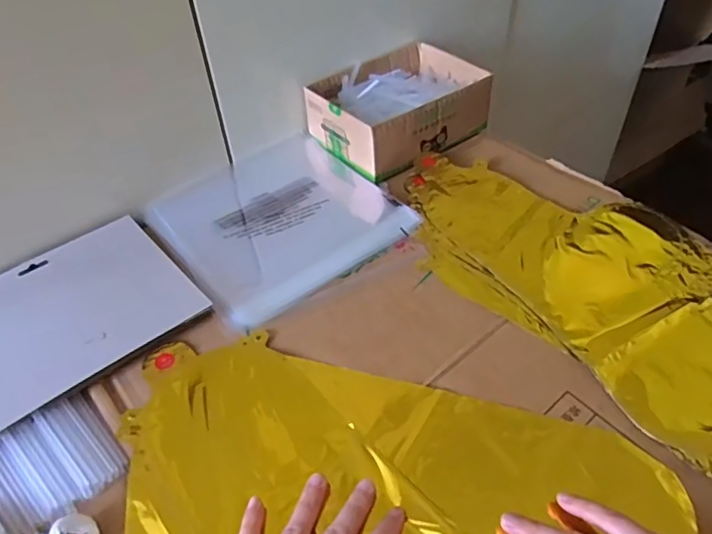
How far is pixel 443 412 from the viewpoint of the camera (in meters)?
0.41

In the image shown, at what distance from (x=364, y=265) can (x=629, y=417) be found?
10.06 inches

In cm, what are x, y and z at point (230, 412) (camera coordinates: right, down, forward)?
(-9.3, 10.9, 42.3)

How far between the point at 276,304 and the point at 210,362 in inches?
3.00

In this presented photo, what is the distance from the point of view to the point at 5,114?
59.0 centimetres

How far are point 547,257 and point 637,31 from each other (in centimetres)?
96.3

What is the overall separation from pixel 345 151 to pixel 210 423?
0.34 meters

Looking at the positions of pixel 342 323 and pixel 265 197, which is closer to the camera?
pixel 342 323

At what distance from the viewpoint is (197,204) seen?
0.60 meters

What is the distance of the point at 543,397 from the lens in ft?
1.38

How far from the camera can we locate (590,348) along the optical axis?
1.454 feet

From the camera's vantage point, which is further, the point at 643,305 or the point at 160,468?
the point at 643,305

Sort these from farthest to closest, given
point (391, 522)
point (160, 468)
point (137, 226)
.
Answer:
1. point (137, 226)
2. point (160, 468)
3. point (391, 522)

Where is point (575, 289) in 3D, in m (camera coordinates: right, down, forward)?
(0.193, 0.020, 0.482)

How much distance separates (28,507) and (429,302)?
1.074ft

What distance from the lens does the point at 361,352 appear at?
1.512 feet

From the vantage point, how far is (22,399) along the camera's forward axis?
0.43m

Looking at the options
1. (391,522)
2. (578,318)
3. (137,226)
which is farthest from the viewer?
(137,226)

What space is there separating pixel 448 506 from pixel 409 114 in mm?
389

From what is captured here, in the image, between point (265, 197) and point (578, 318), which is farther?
point (265, 197)

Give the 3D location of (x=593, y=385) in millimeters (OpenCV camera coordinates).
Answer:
(182, 91, 421)

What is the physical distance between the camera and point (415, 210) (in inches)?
22.51

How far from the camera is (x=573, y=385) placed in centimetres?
42.3
